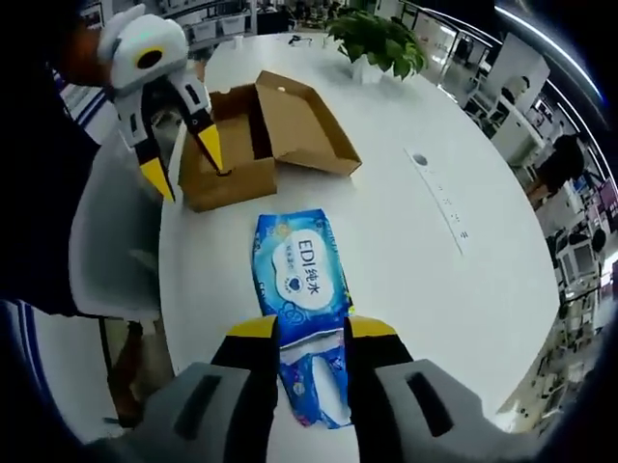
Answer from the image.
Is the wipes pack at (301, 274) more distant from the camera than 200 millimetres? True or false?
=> True
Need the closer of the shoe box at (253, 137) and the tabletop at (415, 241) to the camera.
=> tabletop
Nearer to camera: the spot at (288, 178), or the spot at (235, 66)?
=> spot at (288, 178)
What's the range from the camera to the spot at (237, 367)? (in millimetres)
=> 61
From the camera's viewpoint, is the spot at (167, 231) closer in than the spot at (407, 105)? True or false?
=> True
